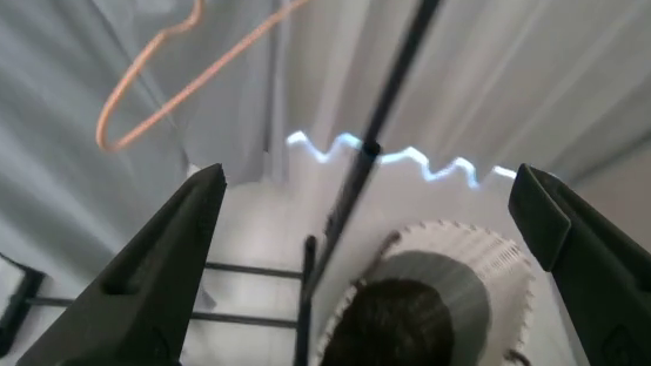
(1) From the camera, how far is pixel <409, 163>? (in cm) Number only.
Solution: 142.3
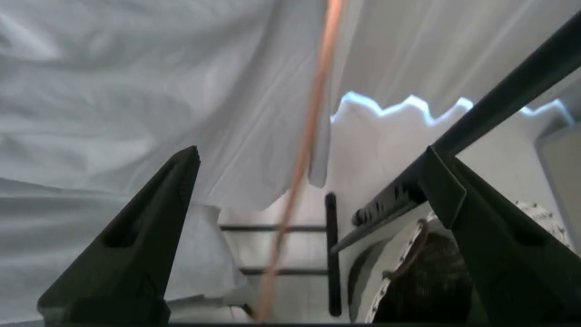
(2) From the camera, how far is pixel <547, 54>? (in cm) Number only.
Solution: 15.3
